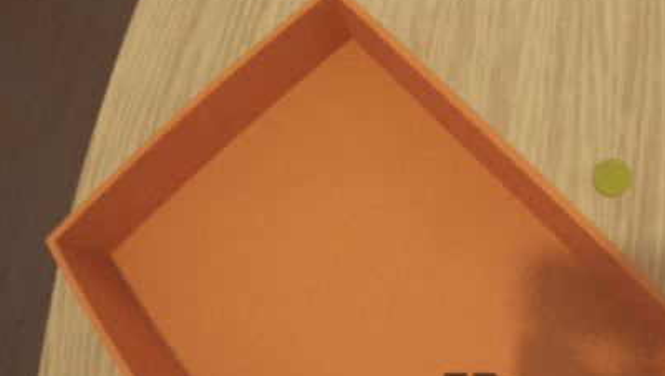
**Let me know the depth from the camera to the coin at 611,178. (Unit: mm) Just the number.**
258

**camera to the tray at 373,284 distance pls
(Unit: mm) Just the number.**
272

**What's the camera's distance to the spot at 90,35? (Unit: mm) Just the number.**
1432

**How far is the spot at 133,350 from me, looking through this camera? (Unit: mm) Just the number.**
260

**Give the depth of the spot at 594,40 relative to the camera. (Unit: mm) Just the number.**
281

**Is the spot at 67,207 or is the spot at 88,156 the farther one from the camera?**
spot at 67,207

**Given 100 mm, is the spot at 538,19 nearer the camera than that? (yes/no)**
no

